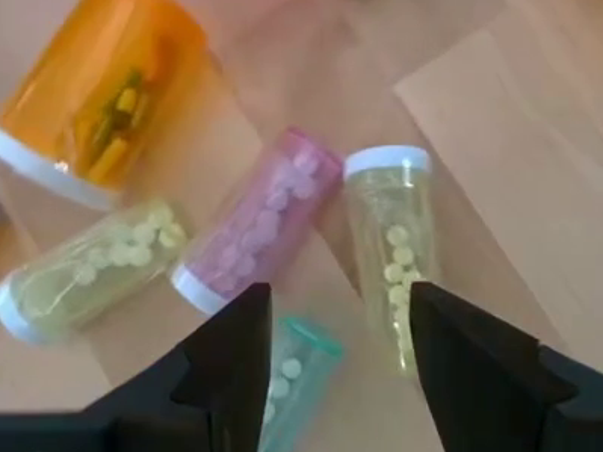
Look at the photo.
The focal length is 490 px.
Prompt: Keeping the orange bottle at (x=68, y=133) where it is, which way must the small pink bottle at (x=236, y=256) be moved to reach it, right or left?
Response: left

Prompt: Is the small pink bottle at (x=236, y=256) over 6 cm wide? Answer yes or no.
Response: no

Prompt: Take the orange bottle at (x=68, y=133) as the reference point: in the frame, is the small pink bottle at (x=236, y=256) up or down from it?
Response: down

